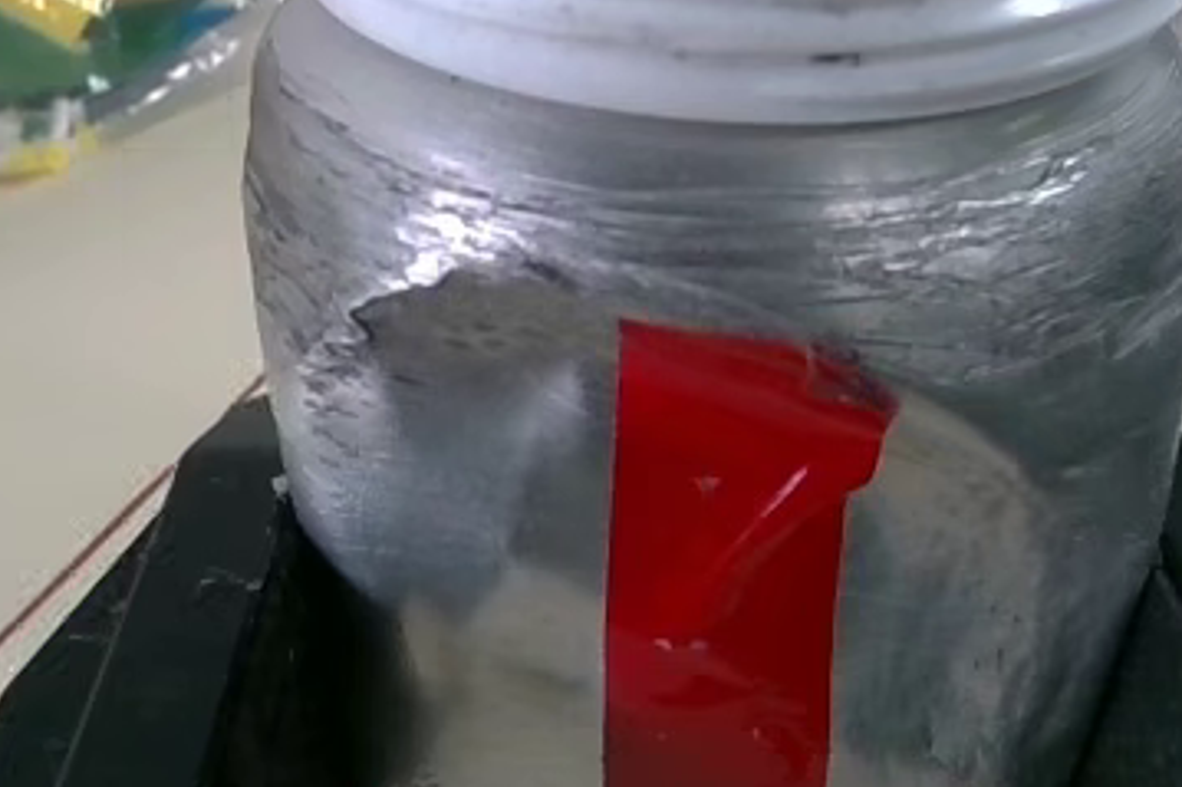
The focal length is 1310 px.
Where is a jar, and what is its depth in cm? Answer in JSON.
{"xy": [729, 255], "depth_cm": 5.6}
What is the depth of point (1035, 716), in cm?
6.7
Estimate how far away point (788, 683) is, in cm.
6.1
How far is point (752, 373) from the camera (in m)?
0.056
